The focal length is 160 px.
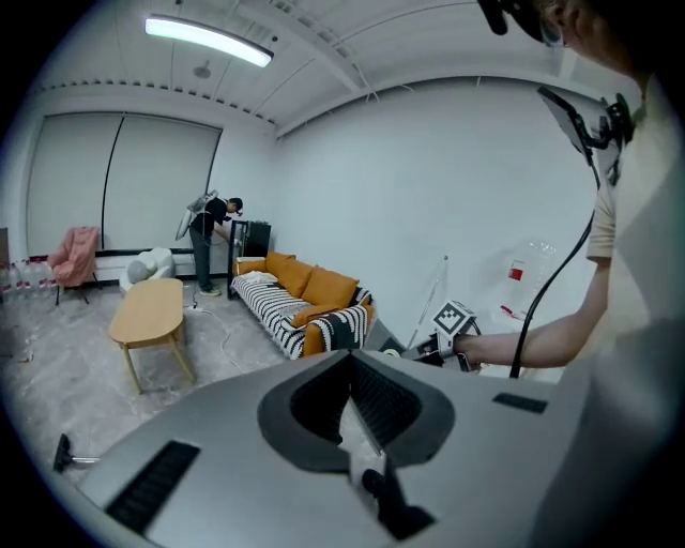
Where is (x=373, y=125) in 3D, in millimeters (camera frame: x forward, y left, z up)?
(1326, -283, 1519)

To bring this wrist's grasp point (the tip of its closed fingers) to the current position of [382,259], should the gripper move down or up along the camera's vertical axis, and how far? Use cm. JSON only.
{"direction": "up", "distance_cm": 16.8}

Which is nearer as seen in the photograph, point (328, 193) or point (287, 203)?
point (328, 193)

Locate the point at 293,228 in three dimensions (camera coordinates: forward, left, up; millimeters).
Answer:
(2177, 723, 622)

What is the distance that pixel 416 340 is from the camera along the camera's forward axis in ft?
3.94

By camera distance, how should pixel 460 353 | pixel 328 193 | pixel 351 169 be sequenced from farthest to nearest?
1. pixel 328 193
2. pixel 351 169
3. pixel 460 353

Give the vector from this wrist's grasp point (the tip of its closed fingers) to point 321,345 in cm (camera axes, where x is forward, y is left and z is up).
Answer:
(80.9, 15.0, -37.9)

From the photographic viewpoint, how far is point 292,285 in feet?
5.39

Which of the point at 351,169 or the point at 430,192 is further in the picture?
the point at 351,169

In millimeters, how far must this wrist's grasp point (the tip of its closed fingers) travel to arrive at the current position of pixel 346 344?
1044

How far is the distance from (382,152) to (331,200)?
73.1 centimetres

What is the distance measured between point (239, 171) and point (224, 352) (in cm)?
265.1

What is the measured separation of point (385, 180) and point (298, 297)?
136.6 centimetres

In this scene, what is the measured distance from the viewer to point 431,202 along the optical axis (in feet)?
3.57

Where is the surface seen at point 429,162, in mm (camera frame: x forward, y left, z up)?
(1055, -664, 876)

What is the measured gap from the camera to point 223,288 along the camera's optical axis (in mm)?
2119

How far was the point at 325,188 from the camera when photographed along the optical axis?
1767mm

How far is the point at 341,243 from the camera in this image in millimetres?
1648

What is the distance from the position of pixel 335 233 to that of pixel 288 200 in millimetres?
1166

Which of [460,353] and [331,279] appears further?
[331,279]

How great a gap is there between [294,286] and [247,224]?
1238mm

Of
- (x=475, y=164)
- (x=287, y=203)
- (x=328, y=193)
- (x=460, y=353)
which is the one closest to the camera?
(x=460, y=353)

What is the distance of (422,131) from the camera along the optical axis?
1.05 meters

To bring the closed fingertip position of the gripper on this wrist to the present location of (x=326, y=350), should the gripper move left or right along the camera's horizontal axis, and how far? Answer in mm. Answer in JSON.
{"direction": "left", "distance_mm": 120}

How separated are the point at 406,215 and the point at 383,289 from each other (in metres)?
0.64

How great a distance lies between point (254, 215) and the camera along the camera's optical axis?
244.9cm

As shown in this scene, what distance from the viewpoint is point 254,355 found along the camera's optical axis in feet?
3.85
